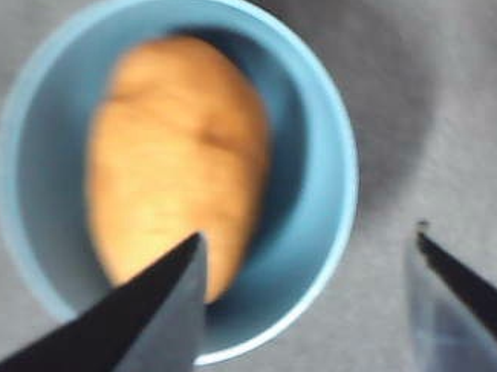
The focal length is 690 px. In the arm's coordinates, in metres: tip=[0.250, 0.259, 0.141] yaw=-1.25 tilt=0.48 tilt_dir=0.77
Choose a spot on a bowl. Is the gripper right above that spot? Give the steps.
Bowl: at (298, 210)
Going straight down, the gripper lands at: (387, 203)
Gap right in the picture ≈ -0.031 m
Gap up in the picture ≈ -0.002 m
Picture right, in the arm's axes = (cos(yaw), sin(yaw)) = (cos(-1.25), sin(-1.25)) = (0.315, -0.949)
Picture up, in the arm's axes = (-sin(yaw), cos(yaw)) = (0.949, 0.315)
Move = gap right × picture right + gap up × picture up = -0.031 × (0.315, -0.949) + (-0.002) × (0.949, 0.315) = (-0.012, 0.029) m
New position = tip + move = (0.250, 0.259) + (-0.012, 0.029) = (0.238, 0.288) m
Length of the move = √((-0.012)² + 0.029²) = 0.031 m
Lined up (within 0.02 m)? 0.031 ≥ 0.02, so no
